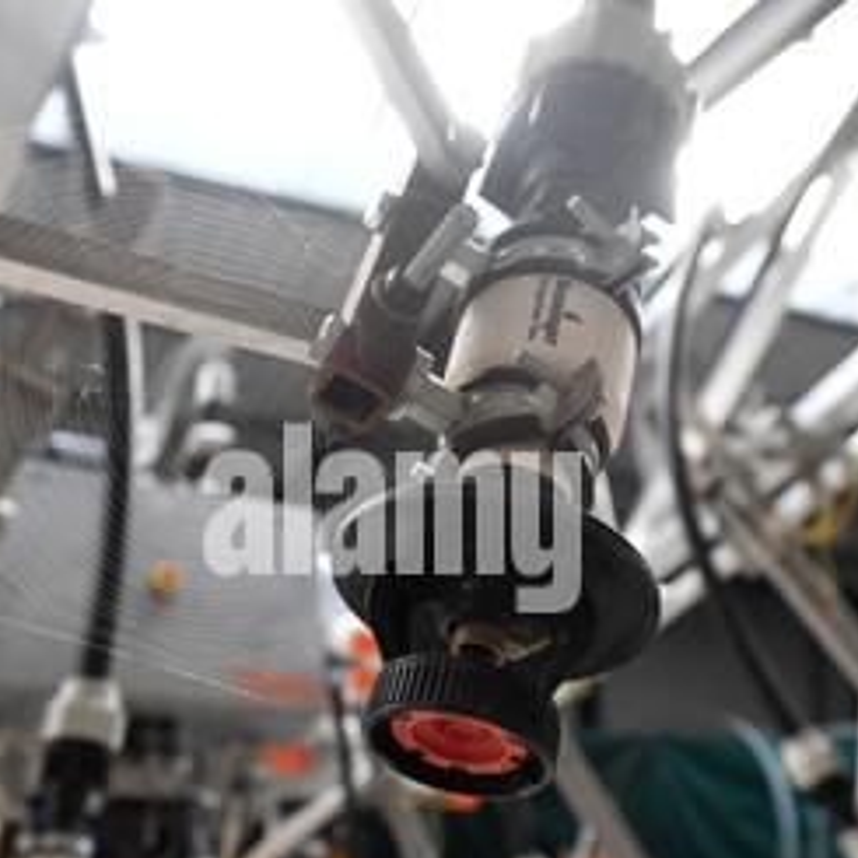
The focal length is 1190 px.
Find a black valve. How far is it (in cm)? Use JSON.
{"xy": [488, 621], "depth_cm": 32.7}
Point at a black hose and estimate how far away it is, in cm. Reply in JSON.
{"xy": [691, 520], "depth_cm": 66.9}
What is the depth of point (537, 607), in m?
0.331
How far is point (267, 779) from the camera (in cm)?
112.0
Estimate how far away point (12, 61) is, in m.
0.477
